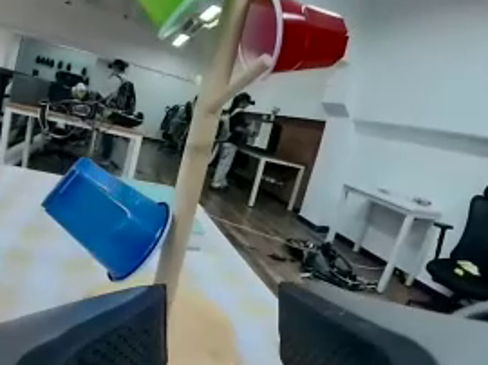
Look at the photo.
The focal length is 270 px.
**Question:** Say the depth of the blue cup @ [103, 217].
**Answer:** 0.175 meters from the camera.

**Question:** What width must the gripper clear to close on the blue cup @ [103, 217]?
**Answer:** Around 0.054 meters, I'd say.

